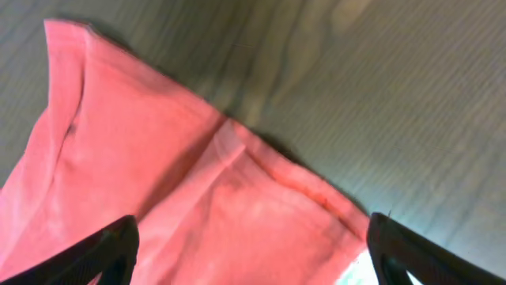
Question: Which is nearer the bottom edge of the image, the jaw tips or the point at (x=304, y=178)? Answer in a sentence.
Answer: The jaw tips are nearer the bottom of the image than the point at (x=304, y=178).

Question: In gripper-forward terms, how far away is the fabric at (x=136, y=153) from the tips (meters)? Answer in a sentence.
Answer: Along where the gripper points, the separation between its tips and the fabric at (x=136, y=153) is 0.120 m.

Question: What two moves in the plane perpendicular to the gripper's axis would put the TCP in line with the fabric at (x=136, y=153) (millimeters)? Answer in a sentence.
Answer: The in-plane displacement from the gripper axis to the fabric at (x=136, y=153) amounts to 97 mm left and 28 mm down.

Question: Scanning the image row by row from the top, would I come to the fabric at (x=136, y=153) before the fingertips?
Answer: Yes.

